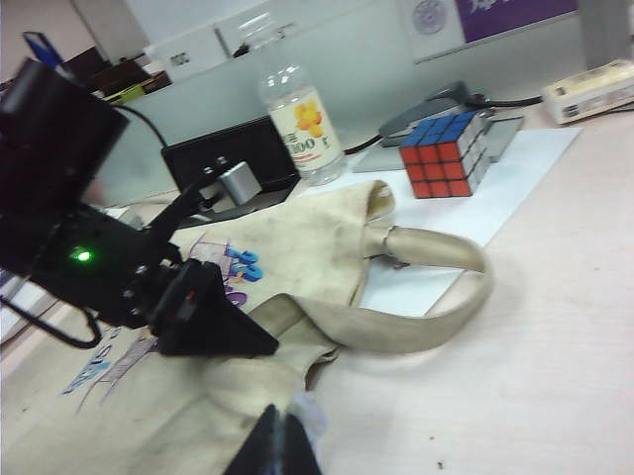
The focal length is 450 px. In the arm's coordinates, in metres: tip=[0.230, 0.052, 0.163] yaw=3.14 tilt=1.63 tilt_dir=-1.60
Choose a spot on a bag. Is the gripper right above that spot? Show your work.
Bag: pixel (140, 411)
Going straight down, the gripper lands: below the image
Error right in the image ≈ -0.182 m
Error up in the image ≈ 0.155 m
Image right, in the arm's axes = (cos(yaw), sin(yaw)) = (cos(3.14), sin(3.14)) = (-1.000, 0.002)
Image up, in the arm's axes = (-sin(yaw), cos(yaw)) = (-0.002, -1.000)
Move = error right × image right + error up × image up = -0.182 × (-1.000, 0.002) + 0.155 × (-0.002, -1.000) = (0.182, -0.155) m
Goal = tip + move = (0.230, 0.052) + (0.182, -0.155) = (0.412, -0.103) m
Length of the move = √(0.182² + (-0.155)²) = 0.239 m
Lined up (within 0.02 m)? 0.239 ≥ 0.02, so no
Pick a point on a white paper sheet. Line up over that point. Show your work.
White paper sheet: pixel (408, 291)
Going straight down, the gripper lands: below the image
Error right in the image ≈ 0.019 m
Error up in the image ≈ 0.209 m
Image right, in the arm's axes = (cos(yaw), sin(yaw)) = (cos(3.14), sin(3.14)) = (-1.000, 0.002)
Image up, in the arm's axes = (-sin(yaw), cos(yaw)) = (-0.002, -1.000)
Move = error right × image right + error up × image up = 0.019 × (-1.000, 0.002) + 0.209 × (-0.002, -1.000) = (-0.019, -0.209) m
Goal = tip + move = (0.230, 0.052) + (-0.019, -0.209) = (0.211, -0.157) m
Length of the move = √((-0.019)² + (-0.209)²) = 0.210 m
Lined up to begin with (within 0.02 m)? 0.210 ≥ 0.02, so no
